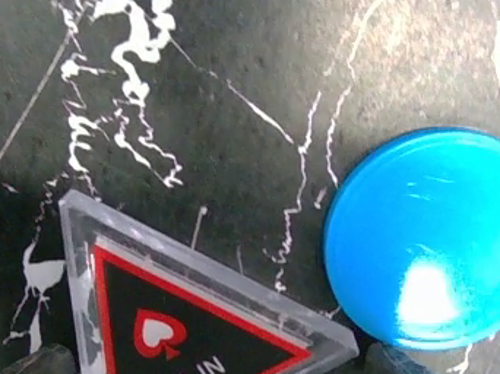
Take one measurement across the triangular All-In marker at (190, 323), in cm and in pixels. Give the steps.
Actual size ~ 5.4 cm
Opposite edges: (77, 338), (306, 308)
Size in the image = sqrt((306 - 77)**2 + (338 - 308)**2) = 231 px
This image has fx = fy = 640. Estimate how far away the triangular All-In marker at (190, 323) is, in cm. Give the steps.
Depth = focal length * actual size / size in the image = 640 * 5.4 / 231 = 15.0 cm
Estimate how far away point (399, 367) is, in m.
0.12
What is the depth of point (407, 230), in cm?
13.5
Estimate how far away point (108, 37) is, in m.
0.12
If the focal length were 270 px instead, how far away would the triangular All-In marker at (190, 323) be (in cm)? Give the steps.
Depth = focal length * actual size / size in the image = 270 * 5.4 / 231 = 6.3 cm
